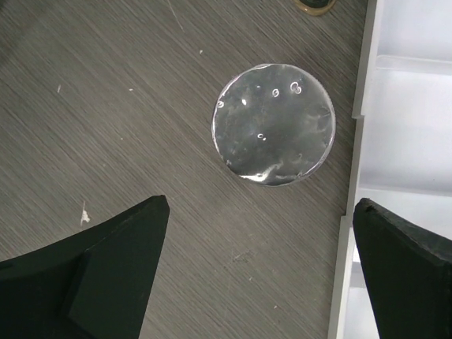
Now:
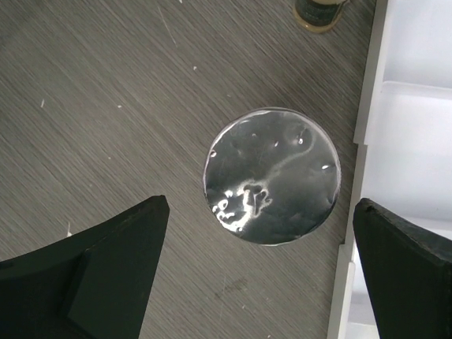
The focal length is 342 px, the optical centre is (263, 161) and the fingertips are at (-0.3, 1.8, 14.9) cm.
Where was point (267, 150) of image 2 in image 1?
[269, 99]
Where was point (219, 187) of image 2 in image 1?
[227, 133]
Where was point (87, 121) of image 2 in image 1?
[101, 104]
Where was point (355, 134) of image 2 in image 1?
[353, 109]
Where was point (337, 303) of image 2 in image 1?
[339, 274]
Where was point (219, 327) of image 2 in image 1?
[228, 299]
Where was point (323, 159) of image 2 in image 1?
[319, 106]
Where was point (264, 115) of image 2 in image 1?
[265, 68]
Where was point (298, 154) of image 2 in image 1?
[296, 102]
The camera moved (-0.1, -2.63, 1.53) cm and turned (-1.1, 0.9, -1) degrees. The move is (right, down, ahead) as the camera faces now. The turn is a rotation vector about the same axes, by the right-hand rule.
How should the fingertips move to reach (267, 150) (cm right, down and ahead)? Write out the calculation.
In image 1: (269, 99)
Lens distortion: small
Corrected for the turn = (269, 99) rotated by (1.1, -0.9, 1) degrees = (265, 92)
Disparity in y = 92 - 150 = -58 px
Pixels from centre = 92 - 161 = -69 px
Depth = (focal length · move down - pixels from centre · move ahead) / disparity = (342 · (-2.63) - (-69) · 1.53) / (-58) = (-899.46 - (-105.57)) / (-58) = -793.89 / (-58) = 13.7 cm
Right of the camera = (x - centre x) · depth / focal length = (267 - 263) · 13.7 / 342 = 0.2 cm
Down from the camera = (y - centre y) · depth / focal length = (150 - 161) · 13.7 / 342 = -0.4 cm
From the fingertips = (right, down, depth) - fingertips = (0.2, -0.4, 13.7) - (-0.3, 1.8, 14.9) = (0.5, -2.2, -1.2) cm
Is that point where the fingertips would close? no
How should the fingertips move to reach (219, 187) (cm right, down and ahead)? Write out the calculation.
In image 1: (227, 133)
Lens distortion: small
Corrected for the turn = (227, 133) rotated by (1.1, -0.9, 1) degrees = (222, 126)
Disparity in y = 126 - 187 = -61 px
Pixels from centre = 126 - 161 = -35 px
Depth = (focal length · move down - pixels from centre · move ahead) / disparity = (342 · (-2.63) - (-35) · 1.53) / (-61) = (-899.46 - (-53.55)) / (-61) = -845.91 / (-61) = 13.9 cm
Right of the camera = (x - centre x) · depth / focal length = (219 - 263) · 13.9 / 342 = -1.8 cm
Down from the camera = (y - centre y) · depth / focal length = (187 - 161) · 13.9 / 342 = 1.1 cm
From the fingertips = (right, down, depth) - fingertips = (-1.8, 1.1, 13.9) - (-0.3, 1.8, 14.9) = (-1.5, -0.7, -1.0) cm
Is that point where the fingertips would close? maybe
